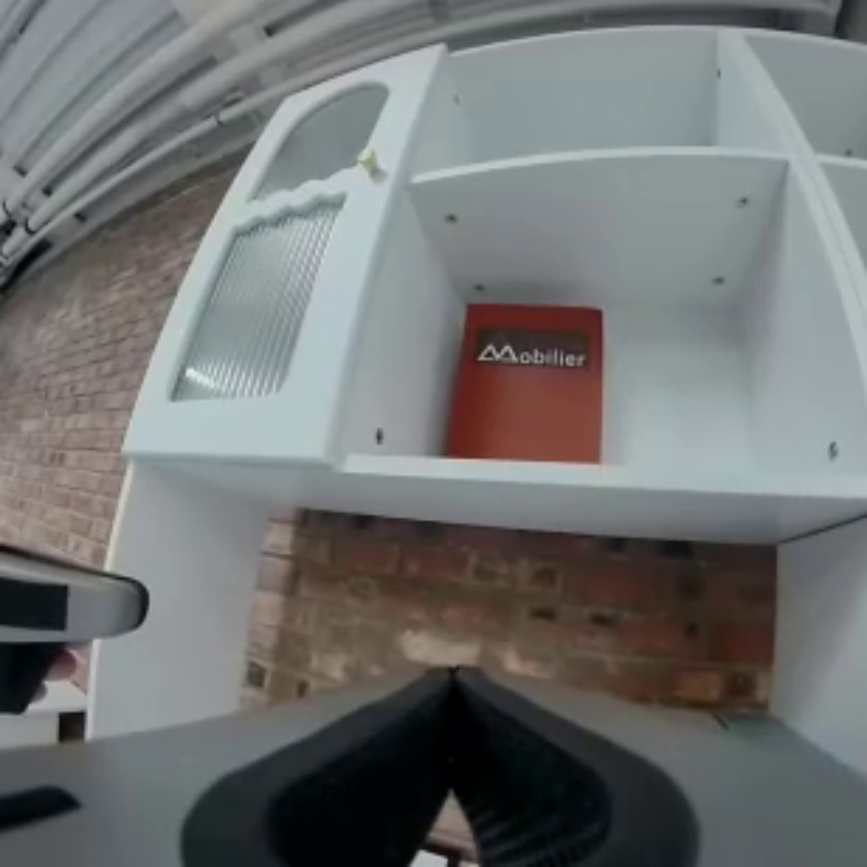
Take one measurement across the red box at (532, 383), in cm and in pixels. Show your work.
Actual size ≈ 17.0 cm
Endpoints: (454, 380), (600, 386)
Size in the image = sqrt((600 - 454)^2 + (386 - 380)^2) = 146 px
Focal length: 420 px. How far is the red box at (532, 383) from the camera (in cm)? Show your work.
Depth = focal length * actual size / size in the image = 420 * 17.0 / 146 = 48.9 cm
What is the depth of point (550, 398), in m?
0.474
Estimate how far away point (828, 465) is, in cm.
27.7
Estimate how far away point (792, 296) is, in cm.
33.1
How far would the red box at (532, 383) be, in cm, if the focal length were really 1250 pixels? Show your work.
Depth = focal length * actual size / size in the image = 1250 * 17.0 / 146 = 145.5 cm
